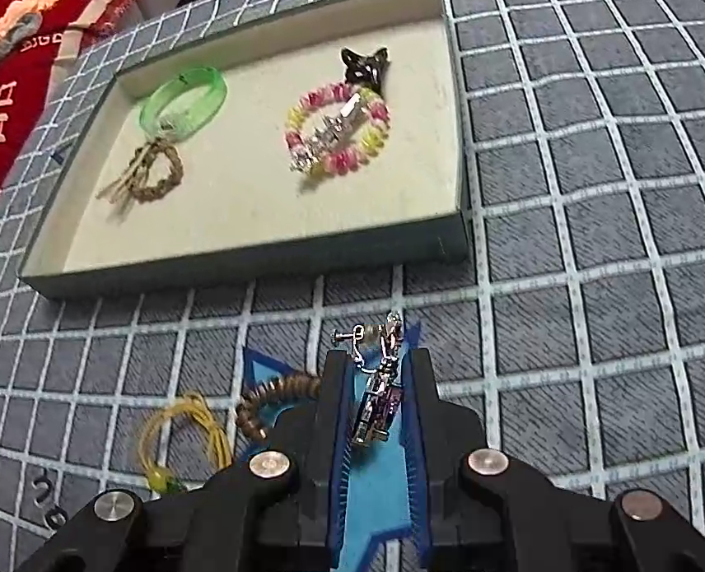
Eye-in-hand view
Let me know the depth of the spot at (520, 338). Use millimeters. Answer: Its depth is about 202 millimeters.
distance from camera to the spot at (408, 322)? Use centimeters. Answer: I'd say 22.3 centimeters.
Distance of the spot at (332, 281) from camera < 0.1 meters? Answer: no
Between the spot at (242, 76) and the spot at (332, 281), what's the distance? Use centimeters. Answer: Approximately 20.8 centimeters.
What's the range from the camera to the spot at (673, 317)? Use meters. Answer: Close to 0.181 meters.
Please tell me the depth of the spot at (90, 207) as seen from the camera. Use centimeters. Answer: Close to 35.2 centimeters.
